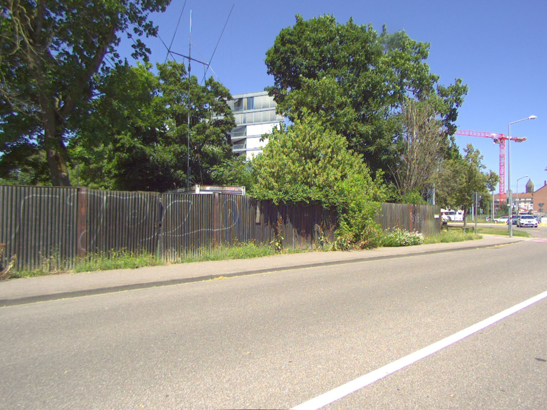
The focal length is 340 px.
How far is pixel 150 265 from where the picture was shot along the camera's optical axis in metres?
8.89

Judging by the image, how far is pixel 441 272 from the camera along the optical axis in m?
8.99

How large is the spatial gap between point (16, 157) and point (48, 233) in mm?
12894

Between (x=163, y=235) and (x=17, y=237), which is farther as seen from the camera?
(x=163, y=235)

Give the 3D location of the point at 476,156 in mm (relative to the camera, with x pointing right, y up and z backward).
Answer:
(21426, 4938, -36748)

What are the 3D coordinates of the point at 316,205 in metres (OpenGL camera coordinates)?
(1.80, -0.03, -14.16)

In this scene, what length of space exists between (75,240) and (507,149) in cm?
3565

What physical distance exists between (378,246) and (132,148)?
68.0ft

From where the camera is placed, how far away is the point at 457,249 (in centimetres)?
1512

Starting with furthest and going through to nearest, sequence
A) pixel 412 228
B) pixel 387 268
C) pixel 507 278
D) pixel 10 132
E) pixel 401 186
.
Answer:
pixel 401 186 → pixel 412 228 → pixel 10 132 → pixel 387 268 → pixel 507 278

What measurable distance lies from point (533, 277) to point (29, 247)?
39.2 feet

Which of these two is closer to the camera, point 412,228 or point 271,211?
point 271,211

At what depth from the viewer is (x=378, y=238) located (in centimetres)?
1562

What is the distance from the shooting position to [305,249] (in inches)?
508

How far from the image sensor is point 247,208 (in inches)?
465

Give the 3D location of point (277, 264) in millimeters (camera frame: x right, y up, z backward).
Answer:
(117, -1608, -9408)

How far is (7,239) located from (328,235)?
11.1 m

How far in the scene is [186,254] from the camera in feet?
32.8

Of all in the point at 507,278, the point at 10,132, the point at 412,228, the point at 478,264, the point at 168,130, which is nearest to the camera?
the point at 507,278

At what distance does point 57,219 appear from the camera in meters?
8.16

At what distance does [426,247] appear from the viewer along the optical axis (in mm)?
14591

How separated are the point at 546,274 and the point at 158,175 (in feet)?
93.8

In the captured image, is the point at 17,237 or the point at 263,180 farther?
the point at 263,180
